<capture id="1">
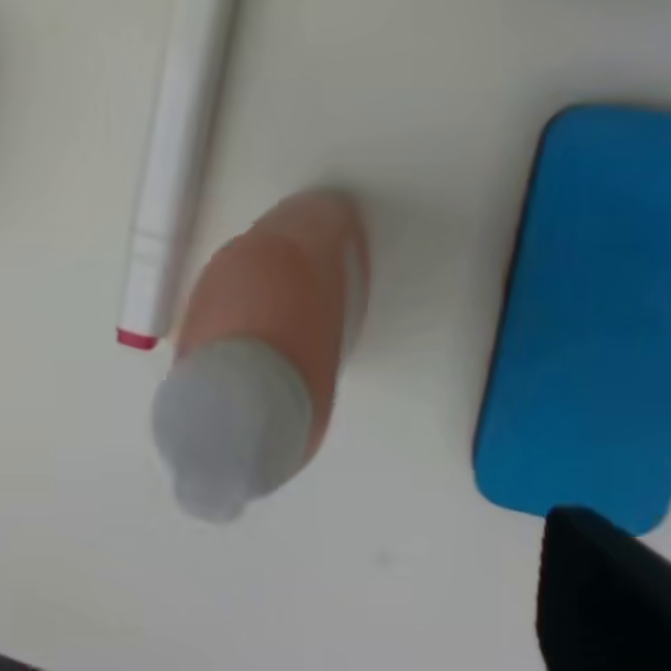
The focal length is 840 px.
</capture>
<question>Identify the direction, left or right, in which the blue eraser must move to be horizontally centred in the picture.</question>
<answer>left</answer>
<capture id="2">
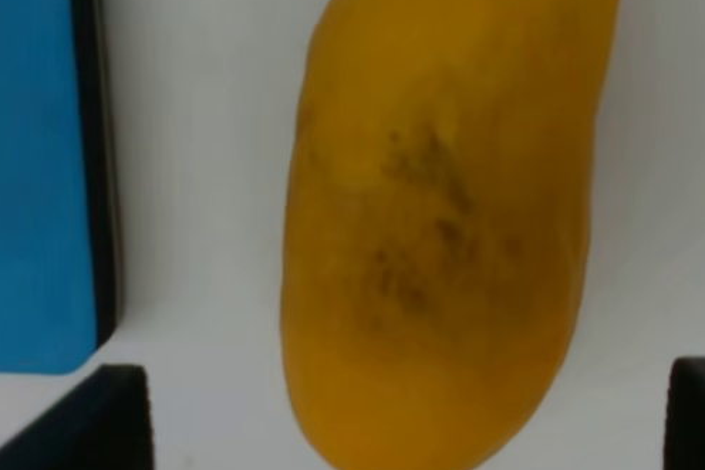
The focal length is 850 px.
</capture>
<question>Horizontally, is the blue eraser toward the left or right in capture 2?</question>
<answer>left</answer>
